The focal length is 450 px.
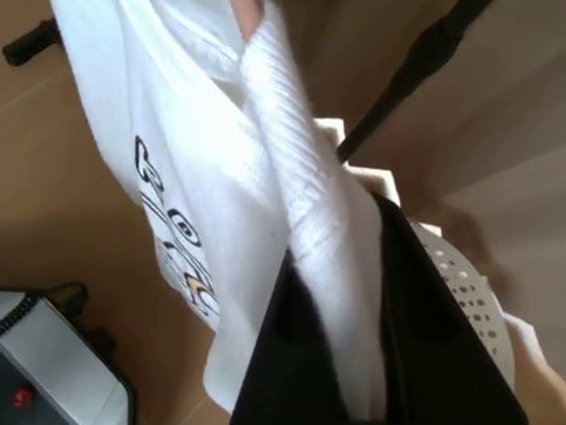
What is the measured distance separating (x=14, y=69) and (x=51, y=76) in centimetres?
8.3

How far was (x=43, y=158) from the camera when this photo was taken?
1.082 m

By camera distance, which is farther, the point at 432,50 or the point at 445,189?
the point at 445,189

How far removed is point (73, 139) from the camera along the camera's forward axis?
1107 mm

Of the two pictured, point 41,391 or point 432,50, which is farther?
point 41,391

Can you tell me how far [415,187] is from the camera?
44.37 inches

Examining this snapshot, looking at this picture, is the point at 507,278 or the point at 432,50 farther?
the point at 507,278

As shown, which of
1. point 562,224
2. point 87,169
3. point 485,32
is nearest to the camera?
point 485,32

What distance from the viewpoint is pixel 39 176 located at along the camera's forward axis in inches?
42.13

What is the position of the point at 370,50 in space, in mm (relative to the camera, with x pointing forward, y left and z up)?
(882, -177, 325)

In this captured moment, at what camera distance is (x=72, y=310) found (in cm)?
82.5

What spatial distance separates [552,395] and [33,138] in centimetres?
150.3

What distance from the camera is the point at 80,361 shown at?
0.773m

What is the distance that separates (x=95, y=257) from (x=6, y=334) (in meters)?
0.309

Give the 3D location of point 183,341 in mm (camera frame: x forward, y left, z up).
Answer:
(1039, 230, -304)

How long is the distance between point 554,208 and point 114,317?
38.52 inches

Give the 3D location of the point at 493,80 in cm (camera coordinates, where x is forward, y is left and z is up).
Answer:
(70.0, -34.7, 21.6)

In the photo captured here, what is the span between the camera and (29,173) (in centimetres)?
106.8

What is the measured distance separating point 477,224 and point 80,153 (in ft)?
3.248

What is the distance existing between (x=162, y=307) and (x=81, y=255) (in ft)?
0.725

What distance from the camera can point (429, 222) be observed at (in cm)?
119.3

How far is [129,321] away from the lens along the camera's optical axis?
1.032m

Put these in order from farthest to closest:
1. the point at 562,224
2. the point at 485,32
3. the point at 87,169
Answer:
the point at 87,169, the point at 562,224, the point at 485,32
